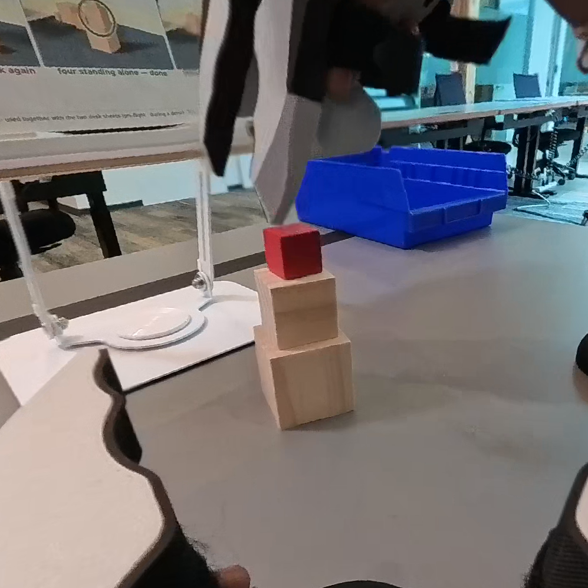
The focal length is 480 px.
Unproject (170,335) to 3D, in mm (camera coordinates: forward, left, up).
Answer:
(423, 98, -39)

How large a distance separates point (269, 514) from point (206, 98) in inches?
8.28

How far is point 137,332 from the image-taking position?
0.426 metres

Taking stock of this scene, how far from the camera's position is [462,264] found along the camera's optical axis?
55.6 centimetres

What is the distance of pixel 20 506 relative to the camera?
0.079m

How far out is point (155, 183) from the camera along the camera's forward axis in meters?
4.983

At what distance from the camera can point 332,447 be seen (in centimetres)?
26.8

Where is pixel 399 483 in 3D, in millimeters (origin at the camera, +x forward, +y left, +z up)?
(234, -57, -101)

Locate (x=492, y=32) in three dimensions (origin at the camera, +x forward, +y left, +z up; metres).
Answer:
(0.237, -0.100, 0.126)

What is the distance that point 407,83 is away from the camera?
217 millimetres

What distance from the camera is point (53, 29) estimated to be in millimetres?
350

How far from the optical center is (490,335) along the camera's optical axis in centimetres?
37.8

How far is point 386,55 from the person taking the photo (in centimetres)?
21.0
